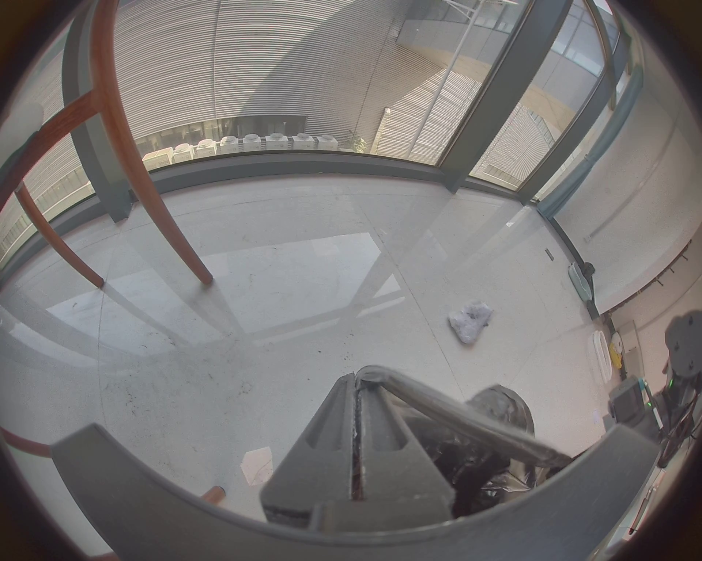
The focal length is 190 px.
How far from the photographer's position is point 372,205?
64.0 centimetres

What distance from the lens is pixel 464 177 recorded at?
2.782ft

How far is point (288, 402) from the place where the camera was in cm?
30.0

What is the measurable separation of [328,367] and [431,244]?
514 millimetres

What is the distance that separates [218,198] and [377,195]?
1.810 ft

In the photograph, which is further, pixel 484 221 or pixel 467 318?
pixel 484 221

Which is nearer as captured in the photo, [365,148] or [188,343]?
[188,343]

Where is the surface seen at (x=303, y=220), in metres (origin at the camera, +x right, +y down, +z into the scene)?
(-0.133, -0.174, 0.521)

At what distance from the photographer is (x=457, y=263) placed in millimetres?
612

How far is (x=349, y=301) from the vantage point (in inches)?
17.20

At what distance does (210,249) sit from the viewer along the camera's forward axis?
0.40m

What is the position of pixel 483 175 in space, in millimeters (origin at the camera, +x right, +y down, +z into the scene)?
(991, -788, 1117)

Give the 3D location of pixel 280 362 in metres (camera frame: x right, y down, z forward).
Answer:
(-0.133, 0.157, 0.336)

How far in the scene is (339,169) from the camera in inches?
26.97

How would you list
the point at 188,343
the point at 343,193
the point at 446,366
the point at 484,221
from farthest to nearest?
the point at 484,221 → the point at 343,193 → the point at 446,366 → the point at 188,343

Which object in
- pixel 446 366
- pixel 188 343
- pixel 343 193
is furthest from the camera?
pixel 343 193

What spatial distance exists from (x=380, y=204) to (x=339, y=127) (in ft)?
1.14

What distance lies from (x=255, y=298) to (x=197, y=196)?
16.66 inches

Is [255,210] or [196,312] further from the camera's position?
[255,210]

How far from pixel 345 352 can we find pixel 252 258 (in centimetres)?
30.3

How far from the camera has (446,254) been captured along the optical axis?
62.2cm

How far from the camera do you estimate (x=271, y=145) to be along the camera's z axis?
56.3cm

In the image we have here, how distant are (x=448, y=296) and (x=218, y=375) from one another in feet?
1.98
